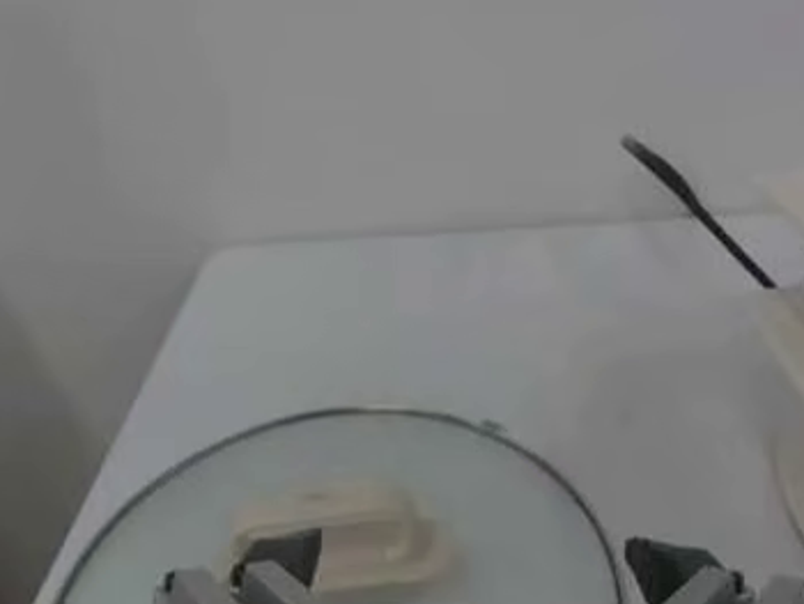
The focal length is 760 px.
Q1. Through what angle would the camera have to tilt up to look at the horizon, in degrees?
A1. About 32 deg

